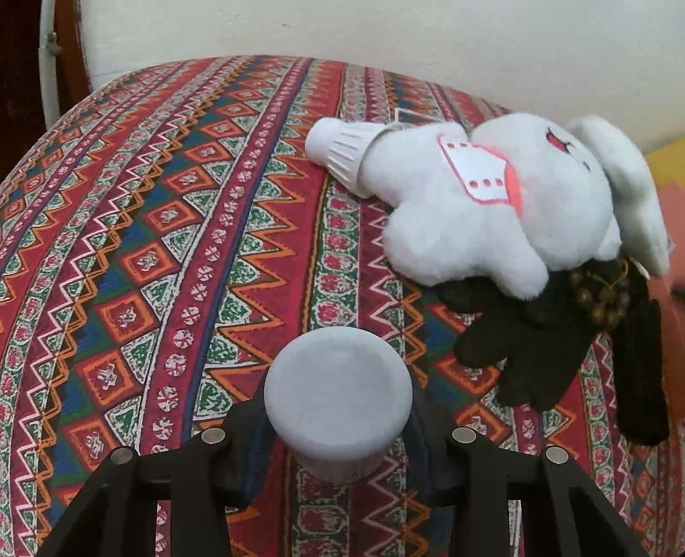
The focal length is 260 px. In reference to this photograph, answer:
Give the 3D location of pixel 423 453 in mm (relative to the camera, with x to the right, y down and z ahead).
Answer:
(27, 51, 68)

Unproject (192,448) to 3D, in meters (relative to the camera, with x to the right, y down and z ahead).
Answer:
(-0.045, 0.049, 0.061)

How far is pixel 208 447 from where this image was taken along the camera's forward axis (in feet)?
0.208

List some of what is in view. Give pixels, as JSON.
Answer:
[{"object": "pale wall", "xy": [385, 34]}, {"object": "patterned cloth", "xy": [171, 256]}, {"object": "white plush toy", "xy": [492, 214]}, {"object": "black glove", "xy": [534, 355]}]

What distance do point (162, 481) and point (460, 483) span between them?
8.2cm

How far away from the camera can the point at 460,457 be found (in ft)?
0.203

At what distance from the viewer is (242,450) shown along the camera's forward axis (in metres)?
0.068

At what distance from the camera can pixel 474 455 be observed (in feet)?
0.193

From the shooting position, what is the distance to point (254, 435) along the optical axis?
74 mm

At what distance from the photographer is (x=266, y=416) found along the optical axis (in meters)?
0.085

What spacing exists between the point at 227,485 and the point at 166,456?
2.1 cm

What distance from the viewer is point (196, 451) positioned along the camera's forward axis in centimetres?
6.0

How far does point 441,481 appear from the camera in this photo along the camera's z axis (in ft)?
0.183
